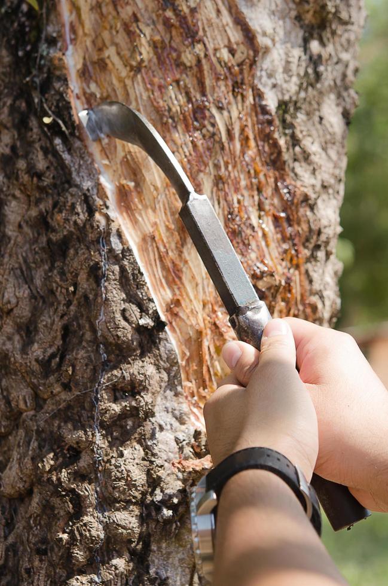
The point at (95,467) sits 55.5 cm from the camera.
The Euclidean distance from the knife handle seen at (324,488) to the metal blade seen at (190,200) measures 19.3 cm.
The point at (14,244) and the point at (30,213) are 2.4 cm apart.
The picture puts the metal blade seen at (190,200) at a depth of 54.6 cm.
The point at (30,213) appears at a camera distance of 60.9 cm.
Measured from the camera, the point at (14,244) sits behind the knife handle seen at (324,488) by 8.9 cm.
